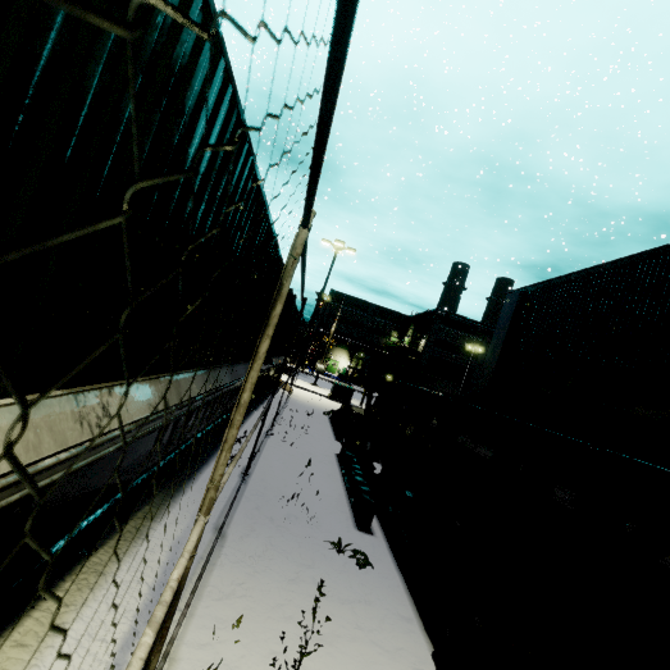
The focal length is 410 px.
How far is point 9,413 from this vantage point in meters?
1.67

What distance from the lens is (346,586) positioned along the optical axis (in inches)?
191

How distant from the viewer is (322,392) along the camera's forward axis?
27.9 meters

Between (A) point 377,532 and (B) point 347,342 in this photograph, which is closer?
(A) point 377,532

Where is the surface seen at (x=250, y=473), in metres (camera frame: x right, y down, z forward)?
(-1.58, 2.57, 7.49)

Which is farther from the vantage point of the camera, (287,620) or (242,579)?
(242,579)

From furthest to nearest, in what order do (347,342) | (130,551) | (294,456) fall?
(347,342)
(294,456)
(130,551)

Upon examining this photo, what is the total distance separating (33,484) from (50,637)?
3379mm

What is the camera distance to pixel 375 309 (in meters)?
78.3

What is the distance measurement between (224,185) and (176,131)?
1.31 meters

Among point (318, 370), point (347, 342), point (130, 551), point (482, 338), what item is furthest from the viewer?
point (347, 342)

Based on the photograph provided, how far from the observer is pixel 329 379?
1886 inches

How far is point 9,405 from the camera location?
1.68 meters

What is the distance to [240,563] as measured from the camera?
14.8 ft

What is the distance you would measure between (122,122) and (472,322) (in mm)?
64766

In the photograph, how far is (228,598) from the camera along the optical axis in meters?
3.83

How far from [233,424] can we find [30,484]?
6.23 feet

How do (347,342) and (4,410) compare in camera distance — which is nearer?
(4,410)

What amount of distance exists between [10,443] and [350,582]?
222 inches

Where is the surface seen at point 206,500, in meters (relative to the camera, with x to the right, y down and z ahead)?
(-0.65, 0.84, 2.04)

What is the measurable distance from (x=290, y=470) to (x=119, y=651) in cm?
591

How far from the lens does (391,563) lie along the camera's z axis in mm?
5950

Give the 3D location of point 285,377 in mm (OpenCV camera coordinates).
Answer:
(-3726, 3122, 29743)
